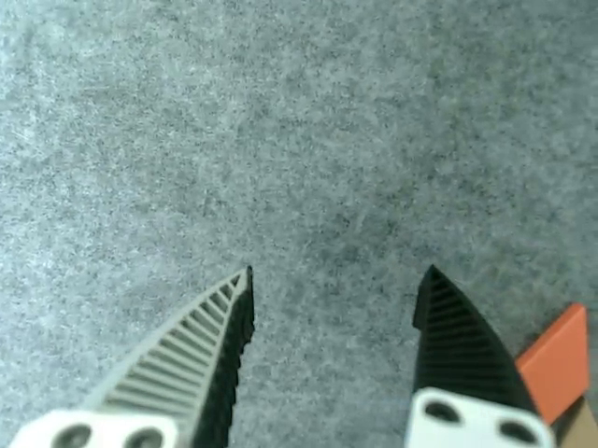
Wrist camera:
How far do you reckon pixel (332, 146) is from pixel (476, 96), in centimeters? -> around 6.4 cm
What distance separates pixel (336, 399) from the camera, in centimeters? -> around 18.0 cm
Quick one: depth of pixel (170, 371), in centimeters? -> around 8.7 cm
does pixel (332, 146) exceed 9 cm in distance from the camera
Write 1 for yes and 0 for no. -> 1
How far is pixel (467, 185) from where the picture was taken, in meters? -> around 0.179 m
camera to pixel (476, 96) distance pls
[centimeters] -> around 17.8 cm
